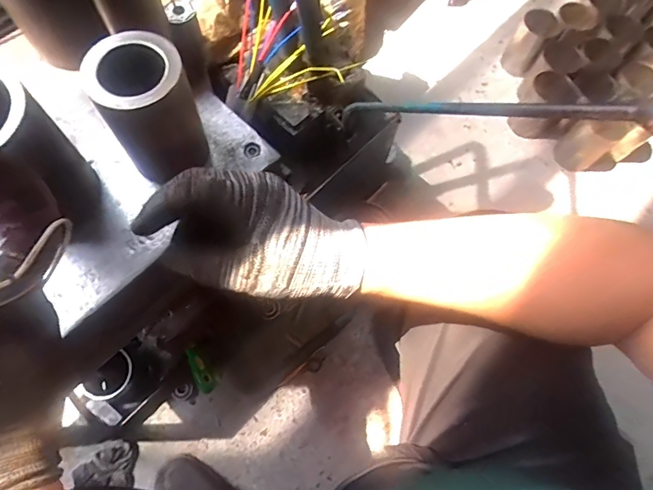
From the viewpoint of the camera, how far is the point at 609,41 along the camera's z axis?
42.64 inches

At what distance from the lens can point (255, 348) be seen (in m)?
0.864

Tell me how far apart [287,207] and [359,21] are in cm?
98.0

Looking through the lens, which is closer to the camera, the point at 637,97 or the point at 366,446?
the point at 366,446

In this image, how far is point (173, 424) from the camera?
2.697 ft

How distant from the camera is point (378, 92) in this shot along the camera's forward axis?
115.3 cm

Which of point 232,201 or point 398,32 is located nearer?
point 232,201

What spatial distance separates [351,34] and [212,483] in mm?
1018

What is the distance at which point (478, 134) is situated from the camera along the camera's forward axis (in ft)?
3.784

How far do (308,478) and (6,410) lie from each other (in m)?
0.634

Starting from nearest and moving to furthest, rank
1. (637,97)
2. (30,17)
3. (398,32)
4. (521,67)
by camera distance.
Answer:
(30,17)
(637,97)
(521,67)
(398,32)

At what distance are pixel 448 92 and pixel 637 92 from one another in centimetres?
41.8

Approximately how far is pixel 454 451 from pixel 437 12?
1.311m

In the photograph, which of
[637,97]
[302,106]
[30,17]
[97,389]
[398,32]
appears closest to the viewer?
[30,17]

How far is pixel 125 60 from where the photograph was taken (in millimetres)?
405

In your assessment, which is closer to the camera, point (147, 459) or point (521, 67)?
point (147, 459)

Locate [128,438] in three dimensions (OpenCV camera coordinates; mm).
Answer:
(-360, 353, 801)

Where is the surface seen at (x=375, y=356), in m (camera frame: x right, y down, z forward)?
(0.097, 0.220, 0.881)

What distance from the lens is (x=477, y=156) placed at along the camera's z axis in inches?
42.80

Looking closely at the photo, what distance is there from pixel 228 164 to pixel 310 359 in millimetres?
489

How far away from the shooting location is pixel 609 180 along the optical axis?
1121 millimetres

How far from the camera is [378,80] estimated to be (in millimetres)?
1148

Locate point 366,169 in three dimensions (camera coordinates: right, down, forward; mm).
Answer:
(92, -173, 1019)
